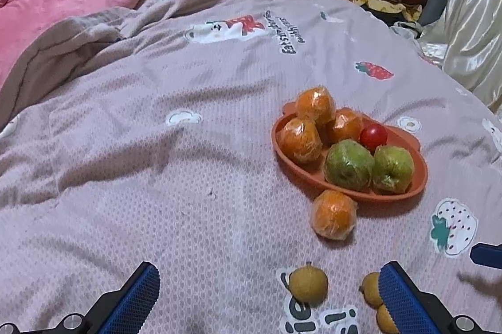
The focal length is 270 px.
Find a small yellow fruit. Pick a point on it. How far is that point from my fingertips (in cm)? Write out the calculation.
Where the fingertips would meet: at (266, 263), depth ≈ 13.1 cm
Small yellow fruit: at (308, 283), depth ≈ 16.5 cm
Forward = object depth - fingertip depth = 16.5 - 13.1 = 3.4 cm
Right of the fingertips ≈ 2.6 cm
Down from the fingertips ≈ 2.3 cm
Straight-line distance = √(forward² + right² + down²) = √(3.4² + 2.6² + 2.3²) = 4.9 cm
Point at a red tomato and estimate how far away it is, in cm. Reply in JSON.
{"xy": [374, 135], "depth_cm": 26.7}
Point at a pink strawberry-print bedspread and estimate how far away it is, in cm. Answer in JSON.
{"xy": [133, 151], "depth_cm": 20.8}
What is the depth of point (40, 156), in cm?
18.7
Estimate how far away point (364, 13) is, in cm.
69.9
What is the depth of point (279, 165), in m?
0.24
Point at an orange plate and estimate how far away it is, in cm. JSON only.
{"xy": [288, 109], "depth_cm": 28.0}
